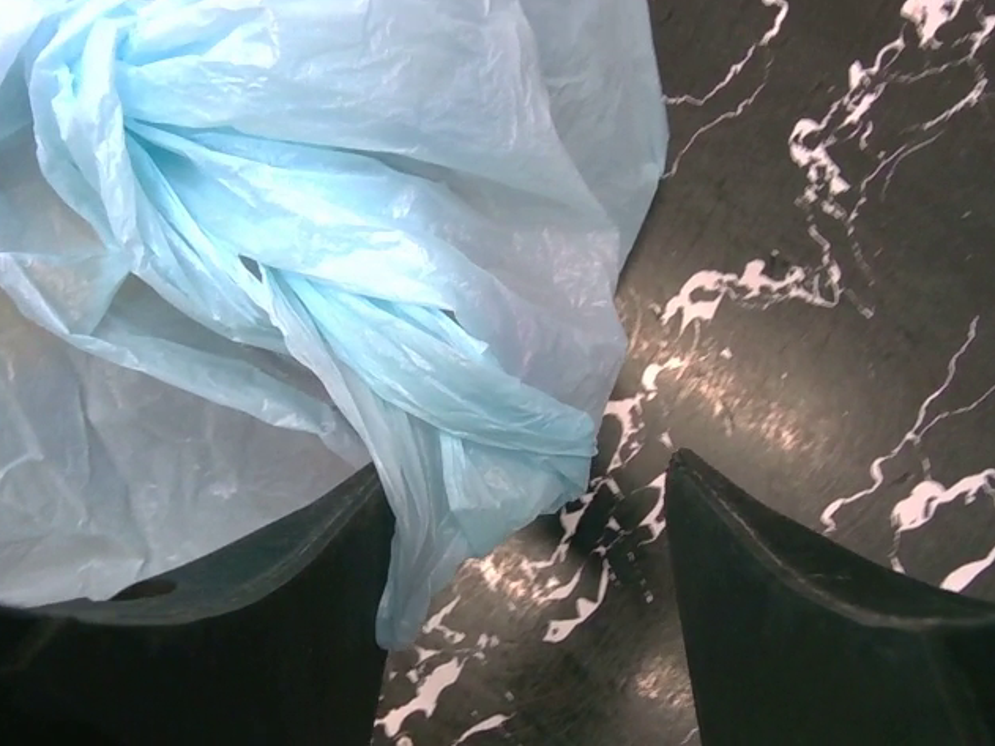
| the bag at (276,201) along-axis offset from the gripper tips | 2.0 centimeters |
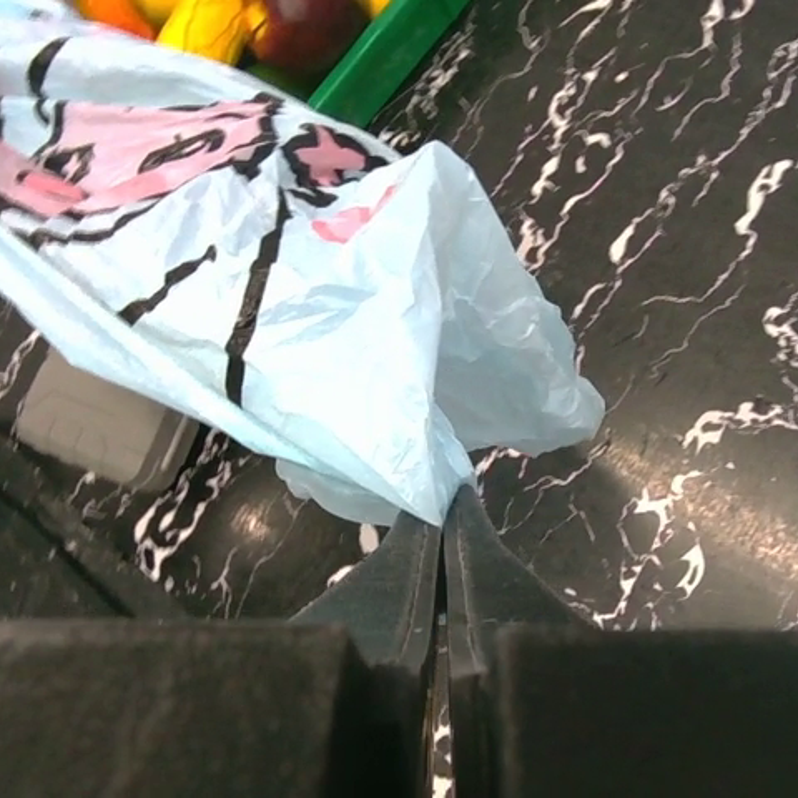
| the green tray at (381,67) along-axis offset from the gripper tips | 41.2 centimeters |
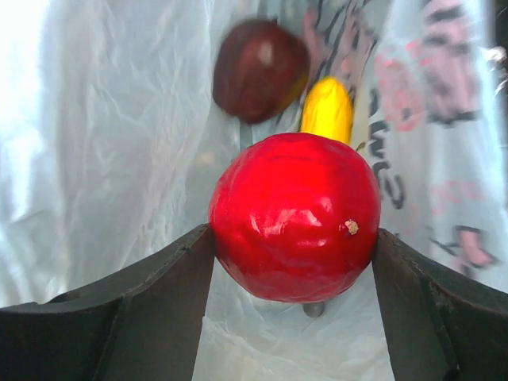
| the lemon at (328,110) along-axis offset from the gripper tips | 13.4 centimeters |
